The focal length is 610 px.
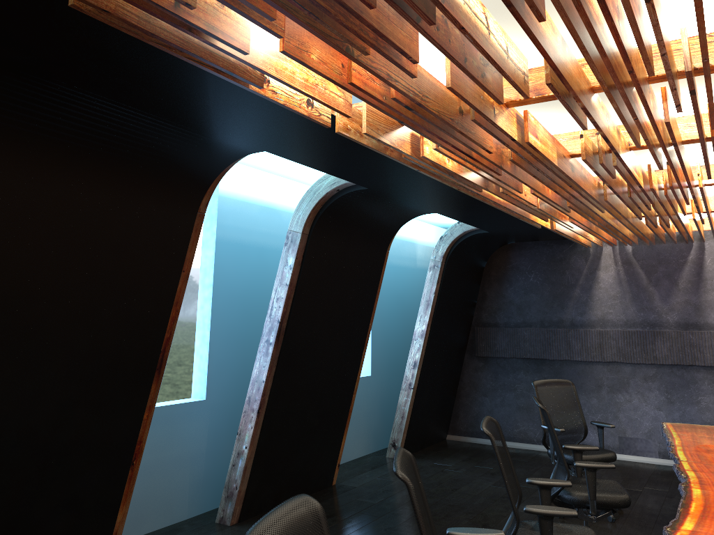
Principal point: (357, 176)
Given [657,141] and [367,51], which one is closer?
[367,51]

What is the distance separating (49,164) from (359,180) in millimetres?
2521

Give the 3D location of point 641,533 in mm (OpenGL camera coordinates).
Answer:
(2548, -3214, -5484)

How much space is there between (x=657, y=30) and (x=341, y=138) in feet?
7.24

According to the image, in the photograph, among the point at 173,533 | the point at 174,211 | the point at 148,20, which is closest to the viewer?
the point at 148,20

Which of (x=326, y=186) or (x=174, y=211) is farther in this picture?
(x=326, y=186)

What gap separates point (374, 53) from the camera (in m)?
2.68

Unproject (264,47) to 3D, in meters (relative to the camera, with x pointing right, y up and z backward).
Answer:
(-0.41, 0.57, -2.69)

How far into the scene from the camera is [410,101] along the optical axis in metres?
3.11

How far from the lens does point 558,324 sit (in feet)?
30.1

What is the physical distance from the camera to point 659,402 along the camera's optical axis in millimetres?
8288

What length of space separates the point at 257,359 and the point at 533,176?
3.09m

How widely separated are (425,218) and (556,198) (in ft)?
16.5

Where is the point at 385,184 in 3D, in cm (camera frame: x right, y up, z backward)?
(25, -8, -549)

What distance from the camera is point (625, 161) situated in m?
4.19

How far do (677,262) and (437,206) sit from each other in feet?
13.8

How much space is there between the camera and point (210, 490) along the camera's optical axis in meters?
6.05

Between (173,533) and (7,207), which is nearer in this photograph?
(7,207)

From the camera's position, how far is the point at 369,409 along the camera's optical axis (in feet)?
28.7

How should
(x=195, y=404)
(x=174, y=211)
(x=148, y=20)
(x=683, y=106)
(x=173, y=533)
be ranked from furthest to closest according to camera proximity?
(x=195, y=404) > (x=173, y=533) > (x=683, y=106) > (x=174, y=211) > (x=148, y=20)

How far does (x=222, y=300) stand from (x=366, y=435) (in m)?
3.51

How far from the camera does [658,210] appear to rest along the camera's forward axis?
19.5 ft

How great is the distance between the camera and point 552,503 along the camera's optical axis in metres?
4.81
